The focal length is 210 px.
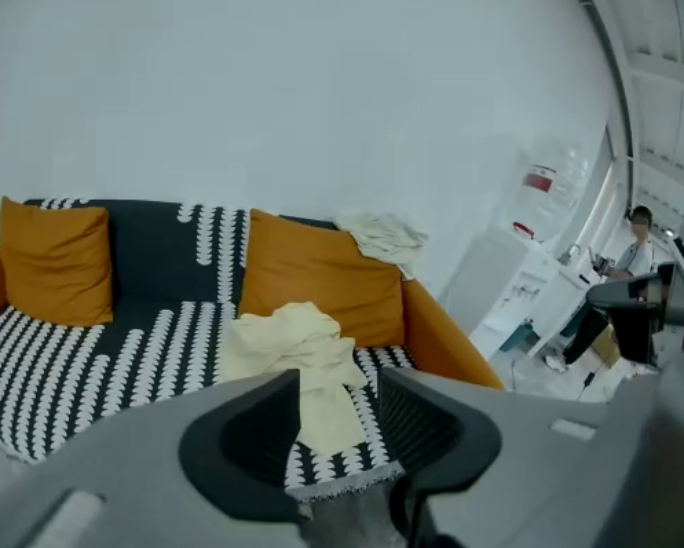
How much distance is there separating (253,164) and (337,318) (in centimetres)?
50.0

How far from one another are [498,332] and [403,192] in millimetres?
800

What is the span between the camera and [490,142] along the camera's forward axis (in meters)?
0.69

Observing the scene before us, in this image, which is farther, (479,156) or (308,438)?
(479,156)

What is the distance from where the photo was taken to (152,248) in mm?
475

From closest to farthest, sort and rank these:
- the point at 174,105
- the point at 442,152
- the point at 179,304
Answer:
the point at 174,105
the point at 179,304
the point at 442,152

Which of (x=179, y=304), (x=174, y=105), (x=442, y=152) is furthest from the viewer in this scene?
(x=442, y=152)

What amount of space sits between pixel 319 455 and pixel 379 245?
0.57 metres

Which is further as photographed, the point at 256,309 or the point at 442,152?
the point at 442,152

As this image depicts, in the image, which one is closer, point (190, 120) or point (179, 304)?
point (190, 120)

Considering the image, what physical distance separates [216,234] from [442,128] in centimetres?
83.5

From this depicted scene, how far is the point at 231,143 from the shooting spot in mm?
474

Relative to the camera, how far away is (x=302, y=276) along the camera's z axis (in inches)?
20.57

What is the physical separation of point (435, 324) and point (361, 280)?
0.27 meters

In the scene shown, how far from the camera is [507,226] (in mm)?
785

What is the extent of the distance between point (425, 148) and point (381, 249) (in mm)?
411

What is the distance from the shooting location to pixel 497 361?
50.02 inches

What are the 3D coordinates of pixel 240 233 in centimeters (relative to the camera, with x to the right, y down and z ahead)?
(-29.7, -11.8, 56.1)

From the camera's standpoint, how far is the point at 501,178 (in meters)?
0.81

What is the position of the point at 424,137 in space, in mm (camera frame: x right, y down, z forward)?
(291, -475, 616)

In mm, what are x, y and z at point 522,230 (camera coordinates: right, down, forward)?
(772, -180, 720)

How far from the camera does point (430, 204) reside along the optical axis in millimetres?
784

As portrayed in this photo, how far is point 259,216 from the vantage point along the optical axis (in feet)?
1.70
